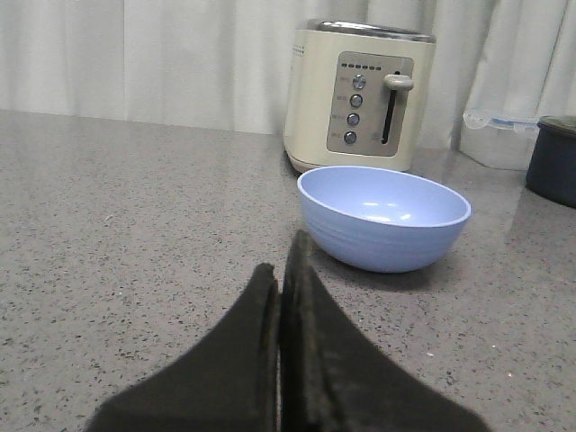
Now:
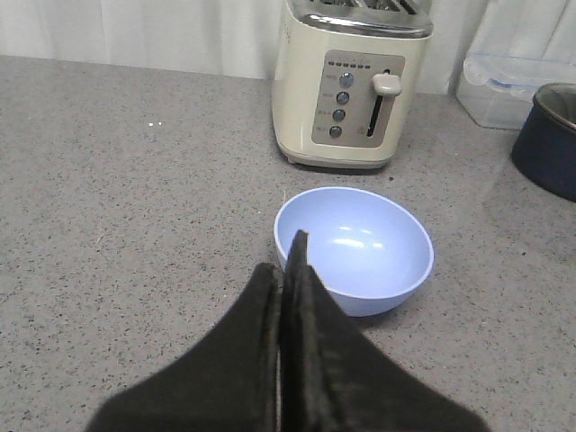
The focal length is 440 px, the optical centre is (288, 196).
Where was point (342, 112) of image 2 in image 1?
[356, 116]
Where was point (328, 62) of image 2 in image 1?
[341, 64]
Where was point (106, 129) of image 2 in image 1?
[120, 154]
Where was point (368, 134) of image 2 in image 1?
[383, 141]
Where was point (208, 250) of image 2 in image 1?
[224, 229]
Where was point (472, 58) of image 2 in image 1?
[470, 111]
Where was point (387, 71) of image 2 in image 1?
[397, 73]
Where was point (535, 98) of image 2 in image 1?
[540, 122]
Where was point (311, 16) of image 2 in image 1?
[325, 23]
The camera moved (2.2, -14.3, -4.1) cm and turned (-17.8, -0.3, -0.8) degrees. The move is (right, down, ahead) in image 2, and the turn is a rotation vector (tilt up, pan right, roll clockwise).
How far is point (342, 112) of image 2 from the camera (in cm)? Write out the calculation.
Same point in image 1: (356, 116)
Lens distortion: small
Corrected for the turn = (356, 116) rotated by (17.8, 0.3, 0.8) degrees = (369, -38)
Disparity in y = -38 - 112 = -150 px
Pixels from centre = -38 - 196 = -234 px
Depth = (focal length * move down - pixels from centre * move ahead) / disparity = (440 * (-14.3) - (-234) * (-4.1)) / (-150) = (-6292 - 959.4) / (-150) = -7251.4 / (-150) = 48.3 cm
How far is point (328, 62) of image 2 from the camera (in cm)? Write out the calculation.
Same point in image 1: (341, 64)
Lens distortion: small
Corrected for the turn = (341, 64) rotated by (17.8, 0.3, 0.8) degrees = (355, -106)
Disparity in y = -106 - 62 = -168 px
Pixels from centre = -106 - 196 = -302 px
Depth = (focal length * move down - pixels from centre * move ahead) / disparity = (440 * (-14.3) - (-302) * (-4.1)) / (-168) = (-6292 - 1238.2) / (-168) = -7530.2 / (-168) = 44.8 cm
